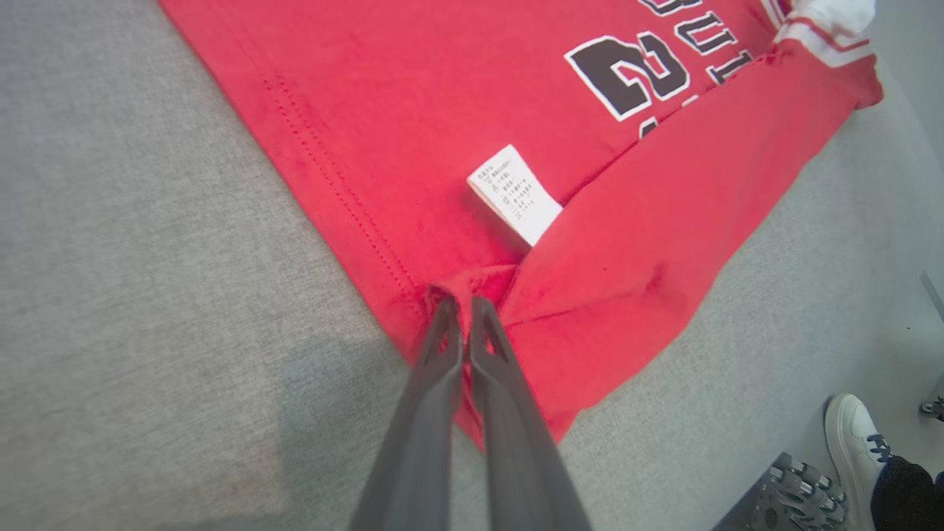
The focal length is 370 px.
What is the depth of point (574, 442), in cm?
13.9
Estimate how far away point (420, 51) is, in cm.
15.3
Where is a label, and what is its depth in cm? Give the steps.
Pixel: (515, 193)
Edge pixels: (486, 161), (547, 228)
Size in pixels = √((547 - 486)² + (228 - 161)²) = 91 px
Actual size ≈ 3.3 cm
Distance from the camera = focal length · actual size / size in pixels = 370 · 3.3 / 91 = 13.4 cm
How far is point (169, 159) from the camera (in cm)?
11.1
